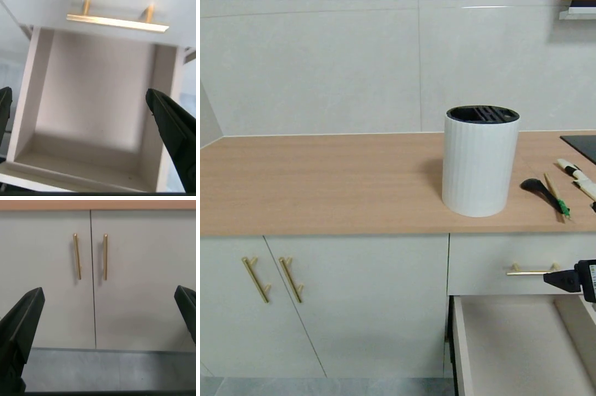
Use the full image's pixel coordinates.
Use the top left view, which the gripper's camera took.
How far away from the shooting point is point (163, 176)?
427 mm

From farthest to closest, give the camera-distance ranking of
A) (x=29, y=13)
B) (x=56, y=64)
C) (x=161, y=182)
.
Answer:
(x=56, y=64) > (x=161, y=182) > (x=29, y=13)

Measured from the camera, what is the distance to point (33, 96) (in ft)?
1.546

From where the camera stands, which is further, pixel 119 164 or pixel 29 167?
pixel 119 164

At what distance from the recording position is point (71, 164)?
19.48 inches

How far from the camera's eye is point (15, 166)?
0.387m

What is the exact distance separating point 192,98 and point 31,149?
31.34 inches

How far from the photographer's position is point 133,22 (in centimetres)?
28.2

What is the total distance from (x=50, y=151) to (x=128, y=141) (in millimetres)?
241

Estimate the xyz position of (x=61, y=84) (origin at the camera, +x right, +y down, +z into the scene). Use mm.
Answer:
(-116, -44, 556)

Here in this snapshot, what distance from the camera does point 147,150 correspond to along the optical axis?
0.515 meters

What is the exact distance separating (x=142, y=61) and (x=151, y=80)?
6.4 cm

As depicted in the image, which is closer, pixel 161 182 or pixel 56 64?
pixel 161 182

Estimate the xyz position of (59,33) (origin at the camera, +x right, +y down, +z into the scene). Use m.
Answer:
(-0.125, -0.206, 0.553)

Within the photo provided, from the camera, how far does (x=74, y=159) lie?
21.52 inches

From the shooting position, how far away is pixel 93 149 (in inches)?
21.78

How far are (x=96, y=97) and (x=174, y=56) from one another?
0.771 ft

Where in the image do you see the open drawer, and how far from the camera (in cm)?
(98,87), 56.6 cm
